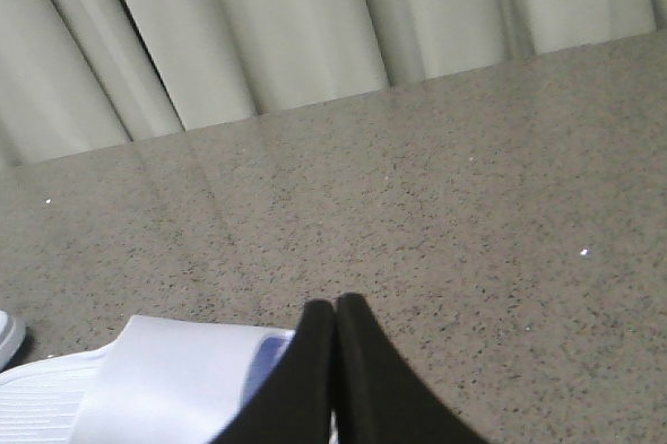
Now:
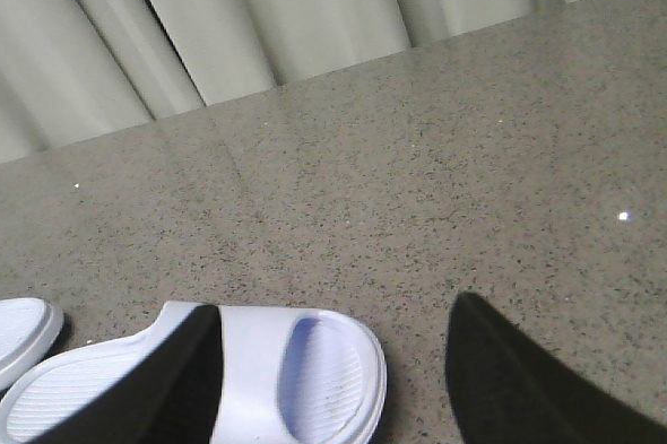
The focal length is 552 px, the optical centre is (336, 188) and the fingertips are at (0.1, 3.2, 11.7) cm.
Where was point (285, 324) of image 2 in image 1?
[251, 343]
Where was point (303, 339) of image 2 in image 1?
[269, 359]
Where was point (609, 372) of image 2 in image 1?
[567, 399]
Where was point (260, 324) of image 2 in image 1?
[225, 342]
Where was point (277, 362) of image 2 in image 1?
[241, 380]
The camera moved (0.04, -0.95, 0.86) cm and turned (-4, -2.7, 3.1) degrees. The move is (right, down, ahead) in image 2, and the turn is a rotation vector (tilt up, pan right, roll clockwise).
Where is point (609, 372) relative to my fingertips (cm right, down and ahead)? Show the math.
Match in image 1: (567, 399)
Lens distortion: small
With the camera's turn undone = (567, 399) rotated by (4, 2.7, -3.1) degrees = (603, 347)
Shift in y = 347 - 372 = -25 px
Pixels from centre = 347 - 188 = 159 px
Depth = (focal length * move down - pixels from centre * move ahead) / shift = (552 * (-0.95) - 159 * 0.86) / (-25) = (-524.4 - 136.74) / (-25) = -661.14 / (-25) = 26.4 cm
Right of the camera: about 12.9 cm
Down from the camera: about 8.7 cm
From the fingertips = (right, down, depth) - fingertips = (12.9, 8.7, 26.4) - (0.1, 3.2, 11.7) = (12.8, 5.5, 14.7) cm
Would closing now pinch that exact spot? no
